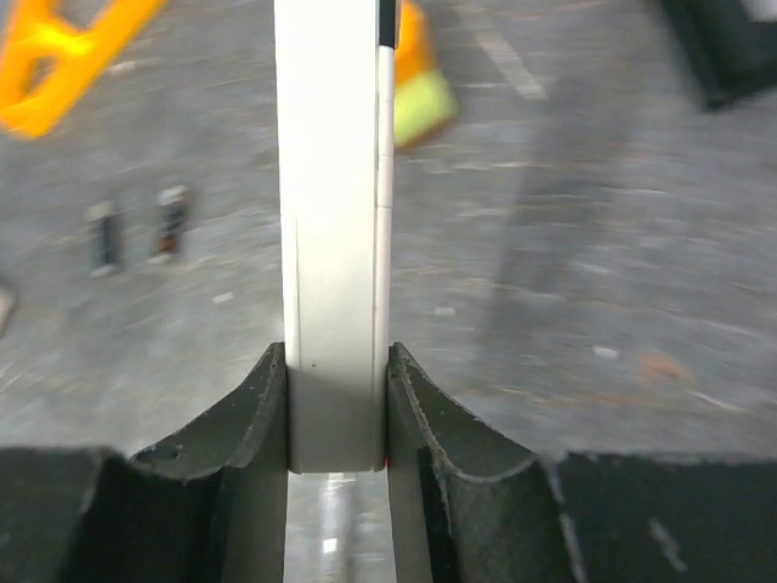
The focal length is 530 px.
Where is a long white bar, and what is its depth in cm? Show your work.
Pixel: (335, 236)
Opposite edges: (282, 237), (389, 233)
Span in pixels = √((389 − 282)² + (237 − 233)²) = 107 px
Real span ≈ 2.4 cm
Depth = focal length × real span / span in pixels = 530 × 2.4 / 107 = 11.9 cm
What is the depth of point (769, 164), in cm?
22.1
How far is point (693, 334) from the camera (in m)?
0.222
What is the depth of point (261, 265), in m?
0.279
